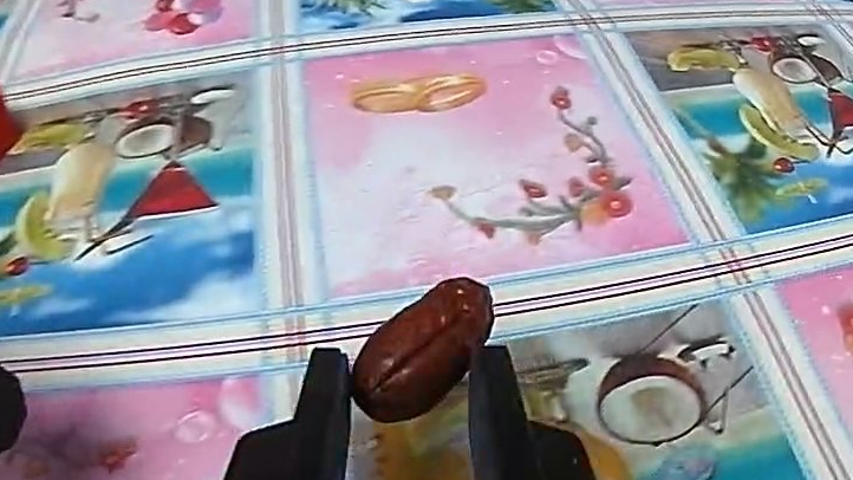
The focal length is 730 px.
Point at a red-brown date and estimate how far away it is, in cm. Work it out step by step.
Location: (408, 367)
Endpoints: (392, 317), (458, 382)
Apparent span = sqrt((458 - 392)**2 + (382 - 317)**2) = 93 px
True span ~ 1.5 cm
Depth = focal length * true span / apparent span = 730 * 1.5 / 93 = 11.8 cm
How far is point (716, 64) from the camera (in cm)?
29.1
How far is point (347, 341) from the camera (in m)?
0.20
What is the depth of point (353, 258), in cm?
22.1
